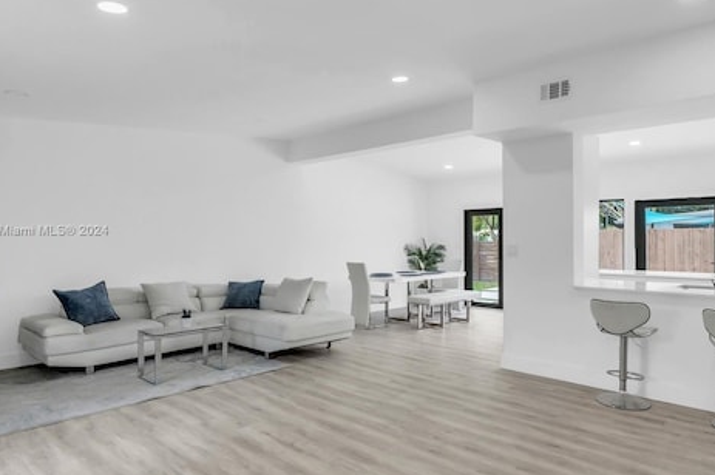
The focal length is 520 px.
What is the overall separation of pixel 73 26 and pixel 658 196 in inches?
290

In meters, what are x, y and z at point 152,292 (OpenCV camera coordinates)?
(-2.52, 0.68, 6.76)

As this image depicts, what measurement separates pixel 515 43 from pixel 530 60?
17.5 inches

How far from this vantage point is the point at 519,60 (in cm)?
432

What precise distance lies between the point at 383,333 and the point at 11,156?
508 cm

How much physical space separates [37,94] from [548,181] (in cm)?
510

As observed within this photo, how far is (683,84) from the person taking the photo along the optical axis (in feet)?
11.8

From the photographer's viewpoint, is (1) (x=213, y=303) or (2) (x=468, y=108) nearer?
(2) (x=468, y=108)

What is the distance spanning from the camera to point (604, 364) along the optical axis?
456 cm

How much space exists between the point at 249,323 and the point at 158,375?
4.13 ft

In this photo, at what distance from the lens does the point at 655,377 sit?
4.24 meters

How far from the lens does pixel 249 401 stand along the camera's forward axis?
4605 mm

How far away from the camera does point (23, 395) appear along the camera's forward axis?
505cm

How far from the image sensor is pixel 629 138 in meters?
6.43

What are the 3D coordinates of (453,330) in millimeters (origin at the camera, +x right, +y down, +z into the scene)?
(1453, 1402, 7784)

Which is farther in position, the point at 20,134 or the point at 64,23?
the point at 20,134

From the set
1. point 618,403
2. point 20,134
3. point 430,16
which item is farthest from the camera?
point 20,134

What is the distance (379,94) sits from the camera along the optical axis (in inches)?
215

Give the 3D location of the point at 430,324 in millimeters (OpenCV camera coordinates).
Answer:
(1180, 1396, 8335)

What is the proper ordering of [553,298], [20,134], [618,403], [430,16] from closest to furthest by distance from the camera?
[430,16] < [618,403] < [553,298] < [20,134]

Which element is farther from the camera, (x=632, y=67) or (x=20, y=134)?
(x=20, y=134)

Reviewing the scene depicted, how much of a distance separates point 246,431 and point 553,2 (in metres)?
3.63

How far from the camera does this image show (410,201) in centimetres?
1065
